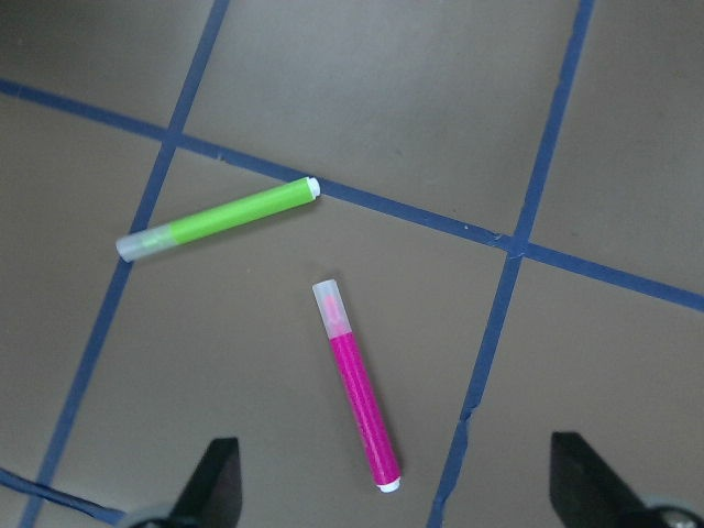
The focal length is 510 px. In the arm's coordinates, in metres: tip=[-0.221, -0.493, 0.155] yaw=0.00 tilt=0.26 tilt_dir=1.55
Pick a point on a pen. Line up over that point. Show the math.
Pen: at (355, 380)
Spot straight below the gripper: (374, 395)
Offset right in the image ≈ -0.011 m
Offset up in the image ≈ 0.010 m
Image right, in the arm's axes = (cos(yaw), sin(yaw)) = (cos(0.00), sin(0.00)) = (1.000, 0.000)
Image up, in the arm's axes = (-sin(yaw), cos(yaw)) = (0.000, 1.000)
Move = offset right × image right + offset up × image up = -0.011 × (1.000, 0.000) + 0.010 × (0.000, 1.000) = (-0.011, 0.010) m
Target = tip + move = (-0.221, -0.493) + (-0.011, 0.010) = (-0.232, -0.483) m
Length of the move = √((-0.011)² + 0.010²) = 0.015 m
Lined up before the move (within 0.02 m)? 0.015 < 0.02, so yes
